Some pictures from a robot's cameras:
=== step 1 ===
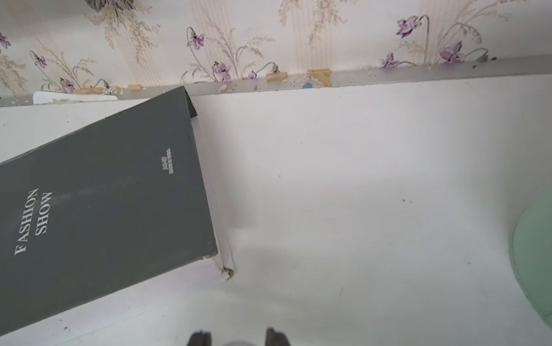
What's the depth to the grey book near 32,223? Looks like 23.8 cm.
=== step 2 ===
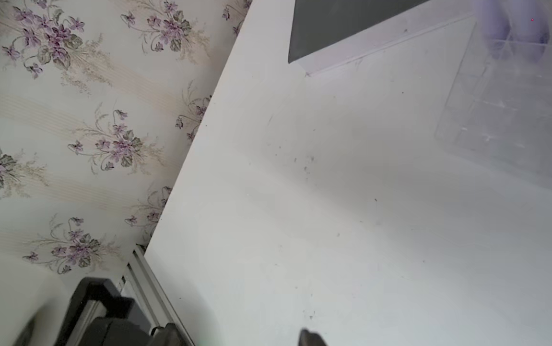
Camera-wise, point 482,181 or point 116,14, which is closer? Looks like point 482,181.
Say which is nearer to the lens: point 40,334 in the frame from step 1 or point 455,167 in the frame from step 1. Point 40,334 in the frame from step 1 is nearer the lens.
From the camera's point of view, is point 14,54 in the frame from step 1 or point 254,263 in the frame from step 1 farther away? Point 14,54 in the frame from step 1 is further away.
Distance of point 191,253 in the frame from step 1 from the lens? Maybe 20.3 cm.
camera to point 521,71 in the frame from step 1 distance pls Approximately 32.6 cm.
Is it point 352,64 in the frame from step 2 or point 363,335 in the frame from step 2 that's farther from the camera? The farther one is point 352,64 in the frame from step 2.
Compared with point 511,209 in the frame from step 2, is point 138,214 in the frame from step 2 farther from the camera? Yep
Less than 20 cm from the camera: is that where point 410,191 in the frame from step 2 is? Nope
